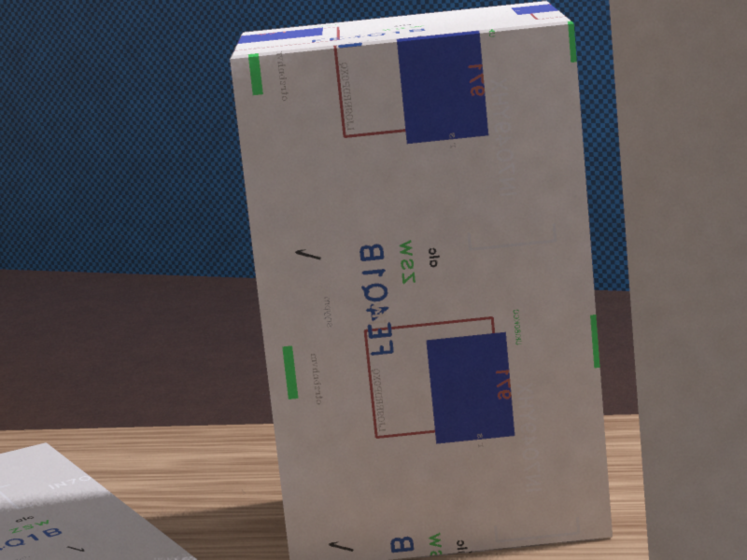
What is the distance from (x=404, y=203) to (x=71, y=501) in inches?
6.56

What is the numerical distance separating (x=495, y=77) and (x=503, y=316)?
0.235 ft

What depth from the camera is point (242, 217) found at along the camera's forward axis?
4220 millimetres

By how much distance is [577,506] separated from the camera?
0.57 m

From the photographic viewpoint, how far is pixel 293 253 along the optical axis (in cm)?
55.2

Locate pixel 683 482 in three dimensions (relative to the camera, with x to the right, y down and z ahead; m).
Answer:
(0.066, 0.043, 0.397)

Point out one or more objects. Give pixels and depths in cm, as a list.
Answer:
- box [426, 282]: 55.5 cm

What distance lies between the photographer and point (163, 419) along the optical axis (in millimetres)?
3266

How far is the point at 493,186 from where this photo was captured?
1.800ft

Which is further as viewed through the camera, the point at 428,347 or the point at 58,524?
the point at 58,524

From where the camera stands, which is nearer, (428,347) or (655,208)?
(655,208)

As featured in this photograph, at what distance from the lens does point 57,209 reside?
4478 millimetres

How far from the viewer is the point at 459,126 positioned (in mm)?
544

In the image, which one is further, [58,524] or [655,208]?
[58,524]

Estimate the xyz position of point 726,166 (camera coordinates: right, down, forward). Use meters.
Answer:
(0.068, -0.022, 0.359)

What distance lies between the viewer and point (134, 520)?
23.77 inches

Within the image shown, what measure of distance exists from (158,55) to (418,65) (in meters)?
3.74

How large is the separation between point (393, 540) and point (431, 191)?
0.11 meters
